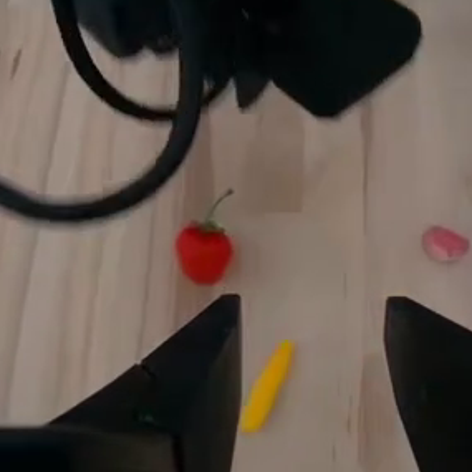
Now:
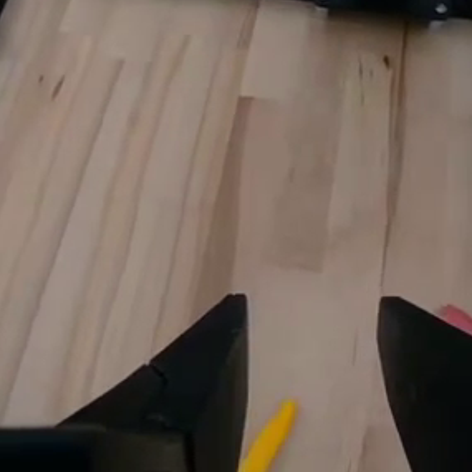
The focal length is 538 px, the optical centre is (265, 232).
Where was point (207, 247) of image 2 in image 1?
[186, 202]
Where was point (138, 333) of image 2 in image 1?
[128, 296]
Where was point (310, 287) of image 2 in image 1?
[293, 227]
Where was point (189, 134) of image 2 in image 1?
[153, 91]
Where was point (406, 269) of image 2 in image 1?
[388, 195]
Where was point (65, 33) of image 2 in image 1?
[15, 6]
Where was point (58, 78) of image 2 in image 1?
[15, 53]
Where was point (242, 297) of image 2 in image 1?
on the gripper
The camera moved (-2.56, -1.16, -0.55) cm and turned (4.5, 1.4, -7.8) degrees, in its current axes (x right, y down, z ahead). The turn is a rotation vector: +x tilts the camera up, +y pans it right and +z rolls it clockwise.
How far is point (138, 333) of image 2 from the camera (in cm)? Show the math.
In image 1: (128, 296)
Lens distortion: small
Without the rotation = (128, 296) rotated by (-4.5, -1.4, 7.8) degrees = (102, 319)
Shift in x = 102 - 138 = -36 px
Pixels from centre = 102 - 265 = -163 px
Depth = (focal length * move right - pixels from centre * move ahead) / shift = (538 * (-2.56) - (-163) * (-0.55)) / (-36) = (-1377.28 - 89.65) / (-36) = -1466.93 / (-36) = 40.7 cm
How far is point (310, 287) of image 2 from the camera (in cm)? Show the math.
In image 1: (293, 227)
Lens distortion: small
Without the rotation = (293, 227) rotated by (-4.5, -1.4, 7.8) degrees = (277, 272)
Shift in x = 277 - 310 = -33 px
Pixels from centre = 277 - 265 = 12 px
Depth = (focal length * move right - pixels from centre * move ahead) / shift = (538 * (-2.56) - 12 * (-0.55)) / (-33) = (-1377.28 - (-6.6)) / (-33) = -1370.68 / (-33) = 41.5 cm
